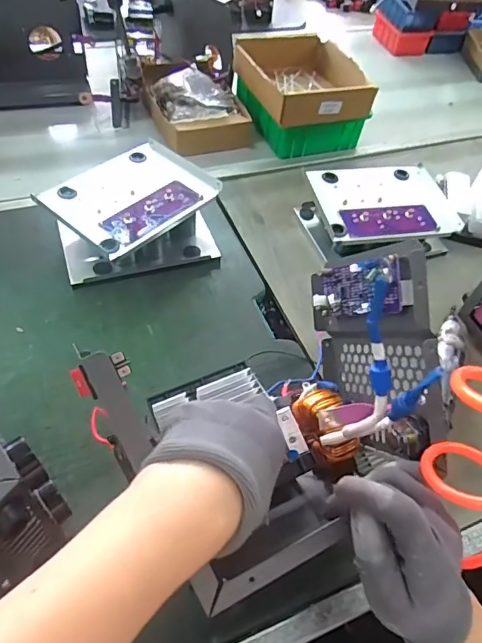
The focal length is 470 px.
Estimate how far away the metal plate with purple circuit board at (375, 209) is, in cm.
67.6
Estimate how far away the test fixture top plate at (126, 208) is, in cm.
61.1
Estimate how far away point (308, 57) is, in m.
0.766
